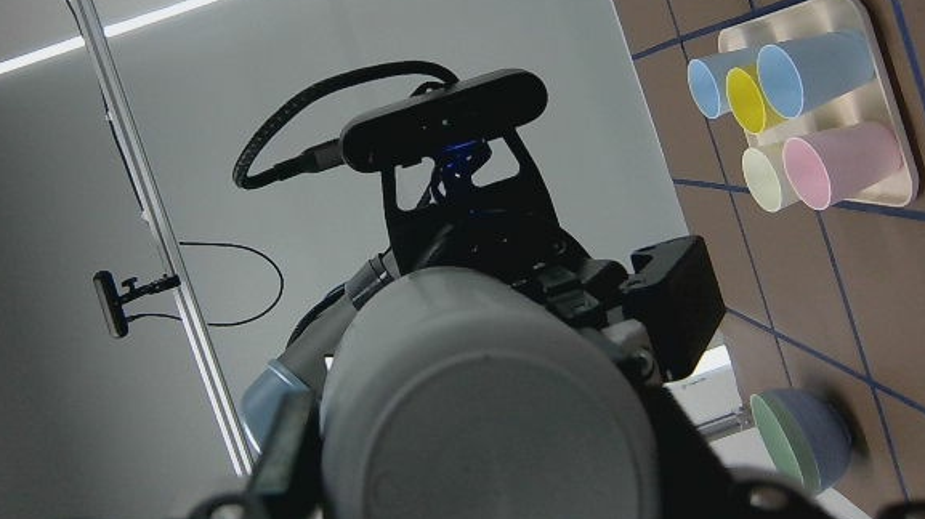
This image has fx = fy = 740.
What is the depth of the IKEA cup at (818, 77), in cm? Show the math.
Real span ≈ 6.8 cm
Edge pixels: (807, 37), (825, 103)
Span in pixels = √((825 − 807)² + (103 − 37)²) = 68 px
Depth = focal length × real span ÷ span in pixels = 740 × 6.8 ÷ 68 = 74.0 cm
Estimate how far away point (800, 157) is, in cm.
75.4
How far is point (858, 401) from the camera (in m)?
0.975
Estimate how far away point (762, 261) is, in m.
1.127
